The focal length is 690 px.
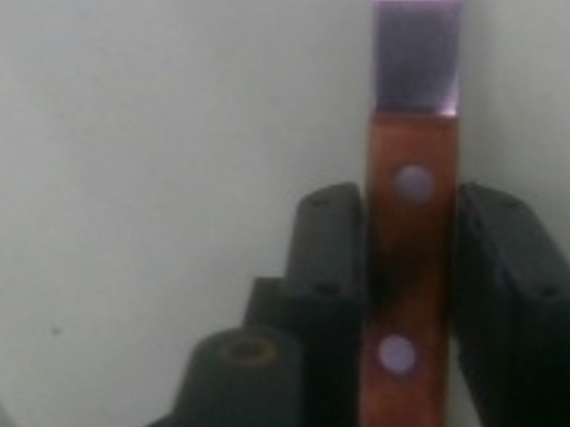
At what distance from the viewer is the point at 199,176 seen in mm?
125

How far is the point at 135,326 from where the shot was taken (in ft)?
0.446

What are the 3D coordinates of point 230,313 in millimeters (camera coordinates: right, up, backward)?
(-10, -18, -130)

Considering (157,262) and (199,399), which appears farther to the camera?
(157,262)

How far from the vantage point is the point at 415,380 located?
91mm

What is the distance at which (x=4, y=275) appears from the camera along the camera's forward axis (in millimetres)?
141

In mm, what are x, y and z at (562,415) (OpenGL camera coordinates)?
(28, -20, -67)

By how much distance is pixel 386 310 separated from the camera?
3.56 inches

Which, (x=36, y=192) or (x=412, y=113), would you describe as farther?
(x=36, y=192)

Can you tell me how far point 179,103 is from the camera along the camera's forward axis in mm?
123

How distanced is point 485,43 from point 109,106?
67 millimetres

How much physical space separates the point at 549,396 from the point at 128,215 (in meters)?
0.086

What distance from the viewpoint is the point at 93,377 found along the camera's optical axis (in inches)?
5.55

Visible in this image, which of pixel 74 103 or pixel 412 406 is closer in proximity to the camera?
pixel 412 406

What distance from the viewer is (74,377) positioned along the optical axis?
14.2cm

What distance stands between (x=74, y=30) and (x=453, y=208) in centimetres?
7.7

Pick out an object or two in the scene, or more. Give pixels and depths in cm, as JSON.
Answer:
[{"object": "riveted brown wooden handle", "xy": [406, 288], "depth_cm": 9.0}]
